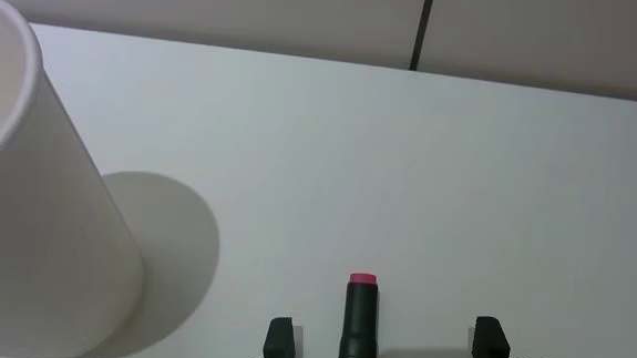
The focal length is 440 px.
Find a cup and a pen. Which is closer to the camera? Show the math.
Cup: pixel (50, 217), depth ≈ 11.3 cm
Pen: pixel (357, 329), depth ≈ 17.6 cm
Depths: 11.3 < 17.6
Closer: cup
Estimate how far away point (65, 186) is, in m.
0.12
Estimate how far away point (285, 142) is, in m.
0.24
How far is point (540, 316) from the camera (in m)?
0.20
